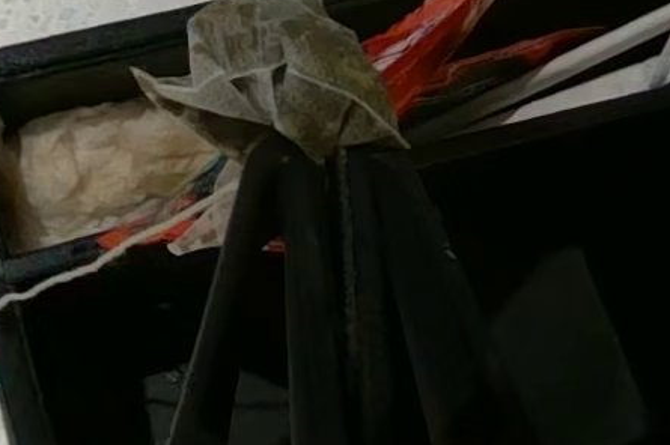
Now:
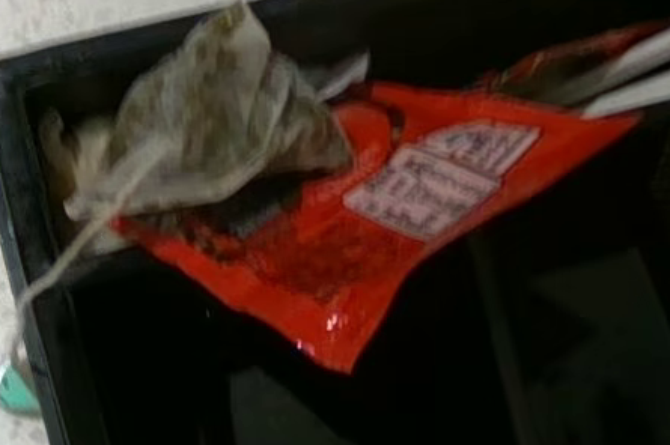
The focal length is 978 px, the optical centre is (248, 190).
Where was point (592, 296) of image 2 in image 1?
[537, 291]
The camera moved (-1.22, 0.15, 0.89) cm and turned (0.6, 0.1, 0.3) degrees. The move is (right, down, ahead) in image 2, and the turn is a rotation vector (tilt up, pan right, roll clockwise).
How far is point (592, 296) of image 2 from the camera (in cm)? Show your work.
In image 1: (537, 291)
Lens distortion: small
With the camera's turn undone = (537, 291) rotated by (-0.6, -0.1, -0.3) degrees = (536, 300)
Shift in x = 536 − 592 = -56 px
Pixels from centre = 536 − 248 = 288 px
Depth = (focal length × move right − pixels from centre × move ahead) ÷ shift = (978 × (-1.22) − 288 × 0.89) ÷ (-56) = (-1193.16 − 256.32) ÷ (-56) = -1449.48 ÷ (-56) = 25.9 cm
